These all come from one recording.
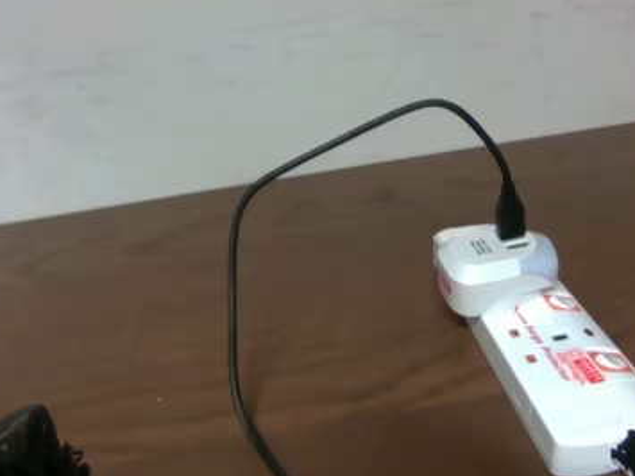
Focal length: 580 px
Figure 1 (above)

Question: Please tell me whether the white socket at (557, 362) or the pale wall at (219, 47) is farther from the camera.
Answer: pale wall

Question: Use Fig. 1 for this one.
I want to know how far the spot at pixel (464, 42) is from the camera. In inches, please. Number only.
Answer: 22.4

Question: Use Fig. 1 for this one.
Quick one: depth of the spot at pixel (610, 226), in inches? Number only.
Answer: 18.0

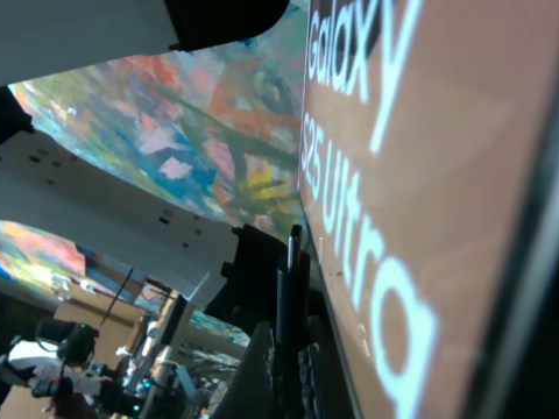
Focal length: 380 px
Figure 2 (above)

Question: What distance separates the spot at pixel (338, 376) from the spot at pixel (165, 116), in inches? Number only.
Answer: 44.3

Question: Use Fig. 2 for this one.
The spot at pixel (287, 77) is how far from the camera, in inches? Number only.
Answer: 34.3

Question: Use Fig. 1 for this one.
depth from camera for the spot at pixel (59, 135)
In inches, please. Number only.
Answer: 22.8

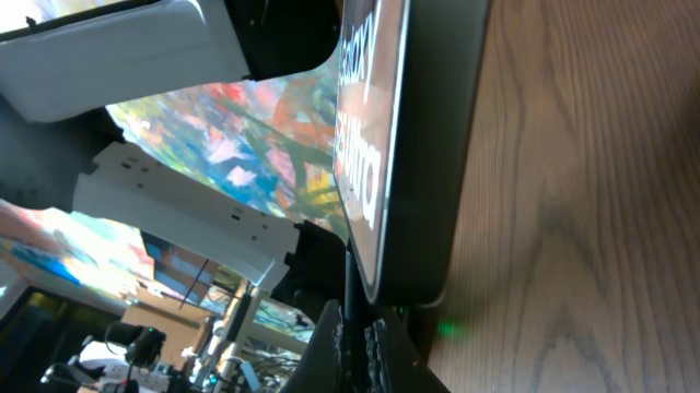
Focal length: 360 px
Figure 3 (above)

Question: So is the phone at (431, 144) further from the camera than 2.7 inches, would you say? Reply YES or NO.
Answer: NO

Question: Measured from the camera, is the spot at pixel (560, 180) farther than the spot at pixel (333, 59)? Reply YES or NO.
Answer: NO

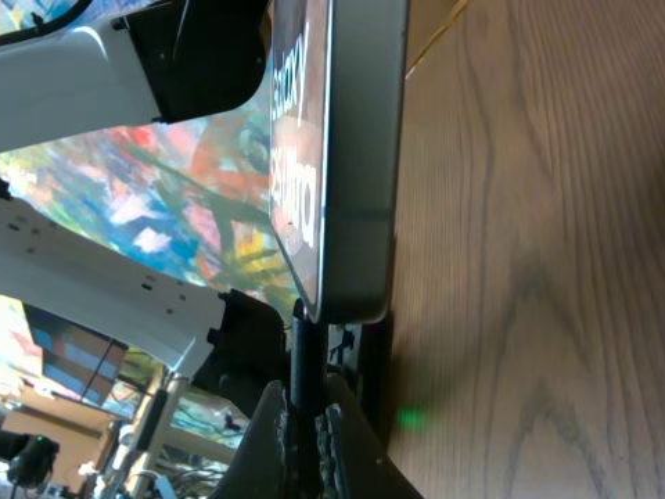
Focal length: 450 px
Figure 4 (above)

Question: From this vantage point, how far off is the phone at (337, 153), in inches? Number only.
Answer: 1.9

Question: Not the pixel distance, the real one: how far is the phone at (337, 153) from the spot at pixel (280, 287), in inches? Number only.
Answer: 53.4

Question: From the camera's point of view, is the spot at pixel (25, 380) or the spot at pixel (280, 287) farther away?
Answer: spot at pixel (25, 380)

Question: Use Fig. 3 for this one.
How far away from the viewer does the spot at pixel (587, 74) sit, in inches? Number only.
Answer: 13.3

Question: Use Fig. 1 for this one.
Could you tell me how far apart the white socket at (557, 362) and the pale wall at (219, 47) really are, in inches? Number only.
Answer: 16.3

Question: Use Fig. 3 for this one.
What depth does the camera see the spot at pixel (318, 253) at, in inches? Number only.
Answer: 14.8

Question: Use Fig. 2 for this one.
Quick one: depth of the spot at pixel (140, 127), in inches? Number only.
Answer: 45.9

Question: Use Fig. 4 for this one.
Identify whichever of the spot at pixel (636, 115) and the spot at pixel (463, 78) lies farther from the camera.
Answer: spot at pixel (463, 78)

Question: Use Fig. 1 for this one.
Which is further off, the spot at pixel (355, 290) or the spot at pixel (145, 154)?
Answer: spot at pixel (145, 154)

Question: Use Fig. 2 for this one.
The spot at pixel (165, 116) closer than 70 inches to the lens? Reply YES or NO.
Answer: YES

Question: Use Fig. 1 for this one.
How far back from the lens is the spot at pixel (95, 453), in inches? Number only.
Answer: 12.9

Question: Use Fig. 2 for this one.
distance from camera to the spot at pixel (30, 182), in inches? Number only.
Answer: 10.7

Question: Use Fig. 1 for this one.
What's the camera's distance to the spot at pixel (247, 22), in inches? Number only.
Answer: 21.4

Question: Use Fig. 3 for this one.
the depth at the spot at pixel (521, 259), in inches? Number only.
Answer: 12.3

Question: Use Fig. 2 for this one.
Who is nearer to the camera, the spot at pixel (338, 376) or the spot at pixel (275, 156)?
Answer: spot at pixel (338, 376)

